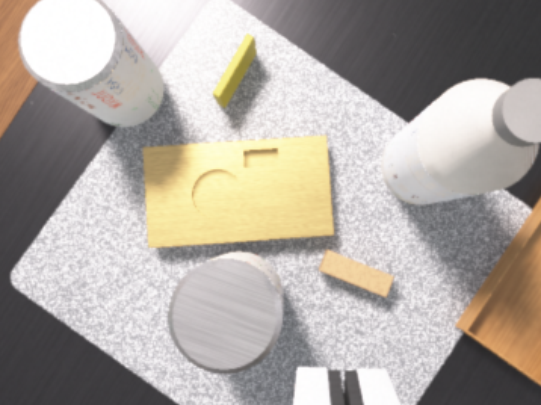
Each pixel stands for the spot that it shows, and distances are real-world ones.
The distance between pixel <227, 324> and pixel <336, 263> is 0.121 meters.
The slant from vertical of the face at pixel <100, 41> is 90 degrees.
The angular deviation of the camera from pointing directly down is 4 degrees.
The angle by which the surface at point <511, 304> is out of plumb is 90 degrees.
